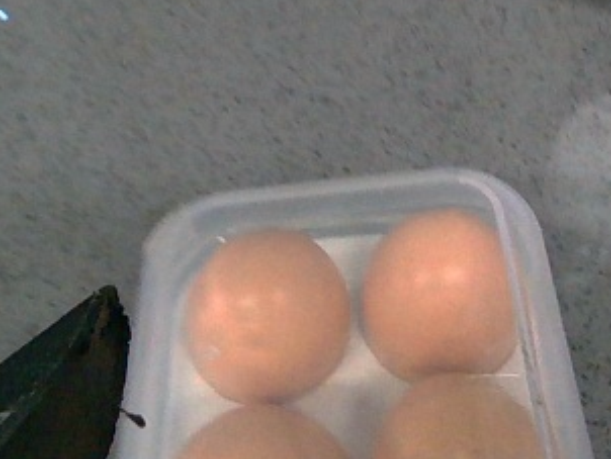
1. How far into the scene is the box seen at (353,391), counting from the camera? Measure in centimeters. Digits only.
18.6
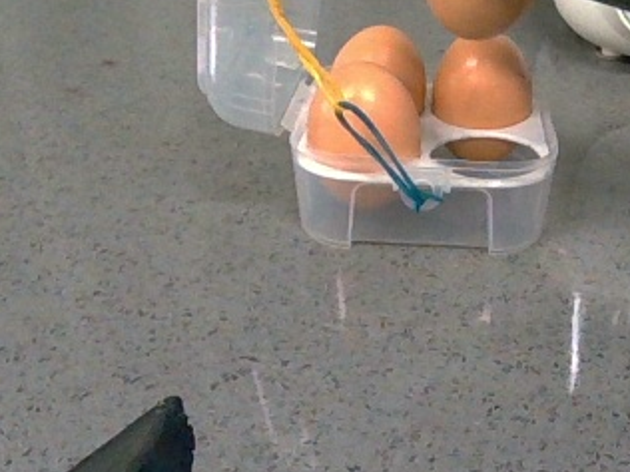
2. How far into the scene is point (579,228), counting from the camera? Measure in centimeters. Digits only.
31.1
